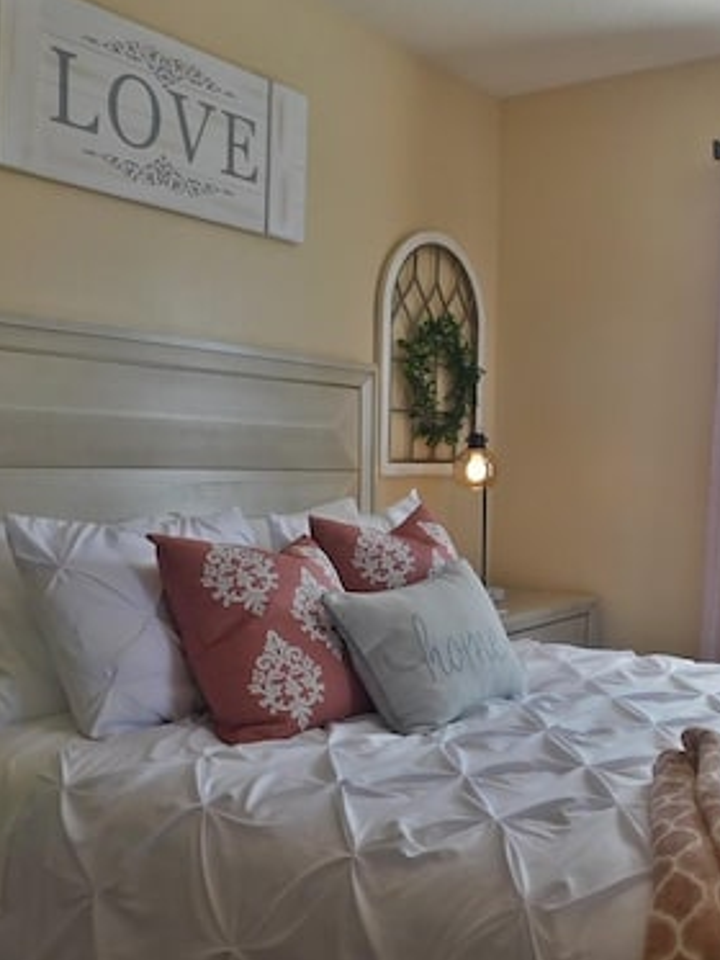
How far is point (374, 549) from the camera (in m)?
2.443
